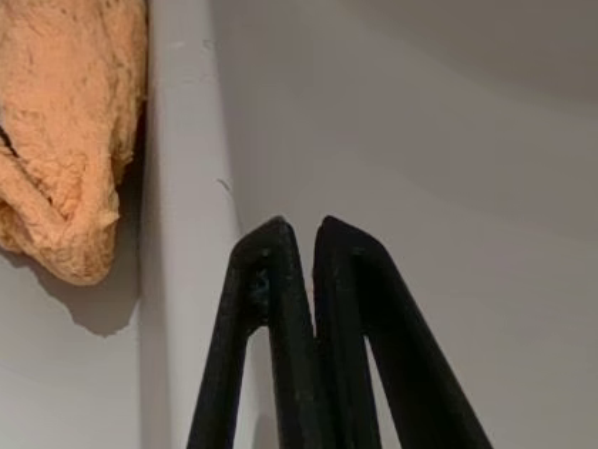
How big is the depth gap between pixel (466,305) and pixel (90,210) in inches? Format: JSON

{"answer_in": 3.4}

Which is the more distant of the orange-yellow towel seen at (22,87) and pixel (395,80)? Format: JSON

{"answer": "pixel (395,80)"}

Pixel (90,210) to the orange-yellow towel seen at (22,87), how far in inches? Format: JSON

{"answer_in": 1.4}

